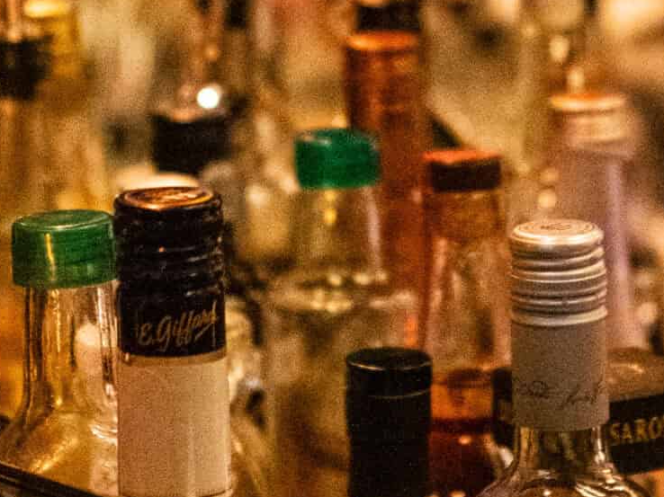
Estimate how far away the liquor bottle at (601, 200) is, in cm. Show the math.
Endpoints: (599, 92), (612, 348)
Physical size ≈ 12.8 cm
Apparent size = √((612 - 599)² + (348 - 92)²) = 256 px
Focal length ≈ 2470 px
Depth = focal length × physical size / apparent size = 2470 × 12.8 / 256 = 123.5 cm
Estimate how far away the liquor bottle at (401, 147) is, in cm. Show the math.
Endpoints: (381, 31), (401, 288)
Physical size ≈ 13.7 cm
Apparent size = √((401 - 381)² + (288 - 31)²) = 258 px
Depth = focal length × physical size / apparent size = 2470 × 13.7 / 258 = 131.2 cm
